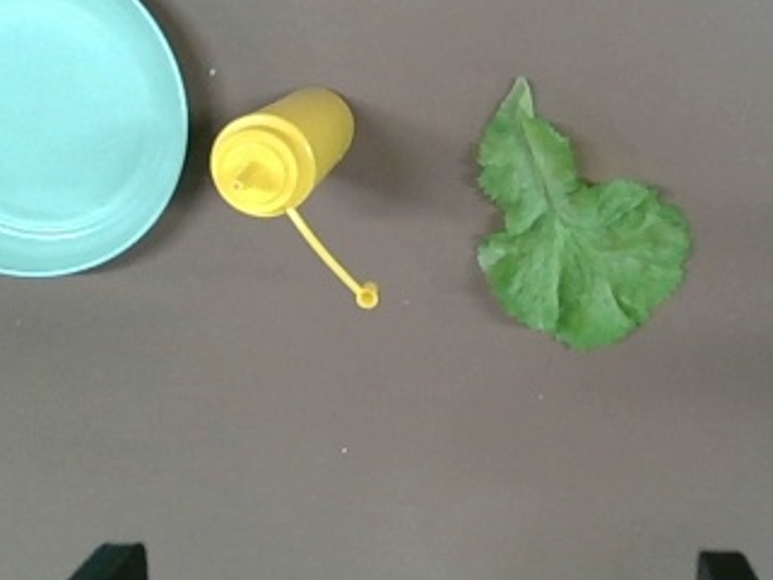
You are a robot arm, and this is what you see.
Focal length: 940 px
If a tool must reach the yellow squeeze bottle at pixel <270, 157> from the side facing the green lettuce leaf, is that left or right, from the camera's view?

Right

If horizontal pixel positions are counted from the image's left edge, is the green lettuce leaf's value smaller or larger than the gripper's?

Larger

If one arm comes in from the left edge of the photo and another from the right, which arm is farther from the yellow squeeze bottle at pixel <270, 157>, left or right?

Right

Suppose the gripper picks items starting from the bottom of the frame and working up. Which of the green lettuce leaf or the yellow squeeze bottle at pixel <270, 157> does it pick second?

The yellow squeeze bottle

If the screen darkens row by row starting at the top, which of the yellow squeeze bottle at pixel <270, 157> or the green lettuce leaf goes dark first?

The yellow squeeze bottle

